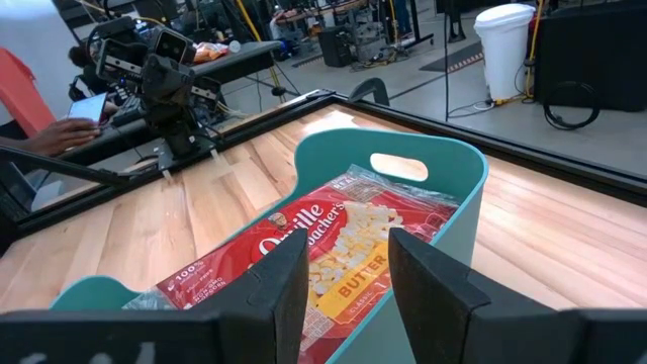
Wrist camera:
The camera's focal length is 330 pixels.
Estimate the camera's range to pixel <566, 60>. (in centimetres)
198.5 centimetres
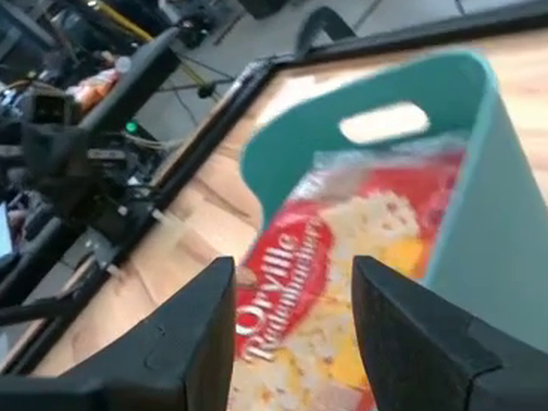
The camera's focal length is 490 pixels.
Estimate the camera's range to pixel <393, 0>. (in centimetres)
301.9 centimetres
